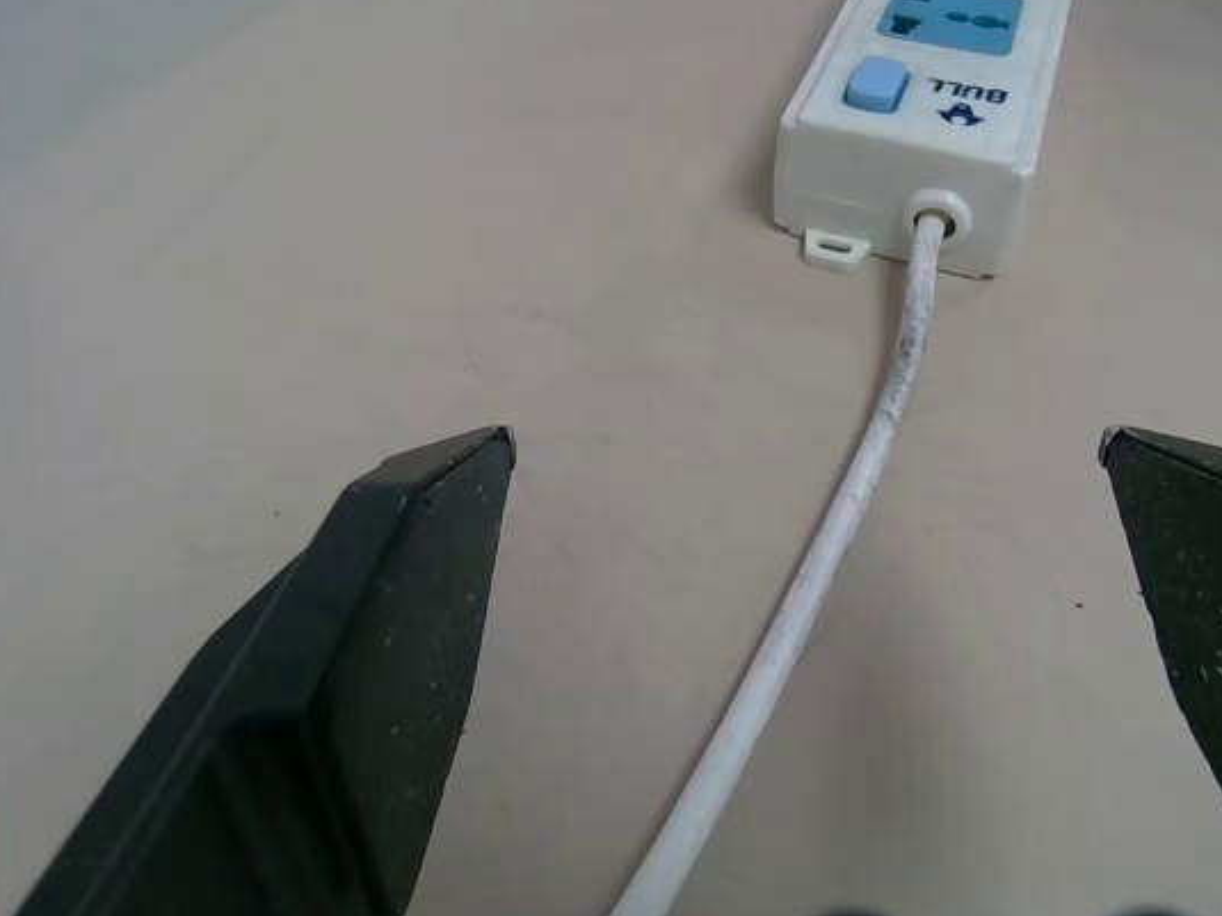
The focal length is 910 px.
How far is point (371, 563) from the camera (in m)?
0.07
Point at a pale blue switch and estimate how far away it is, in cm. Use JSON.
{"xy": [880, 81], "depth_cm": 19.6}
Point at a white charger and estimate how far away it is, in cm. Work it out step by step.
Position in the image: (914, 115)
Endpoints: (823, 43), (1049, 91)
Size in the image = √((1049 - 823)² + (91 - 43)²) = 231 px
Actual size ≈ 5.2 cm
Depth = focal length × actual size / size in the image = 910 × 5.2 / 231 = 20.5 cm
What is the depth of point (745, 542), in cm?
16.2
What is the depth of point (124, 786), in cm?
5.5
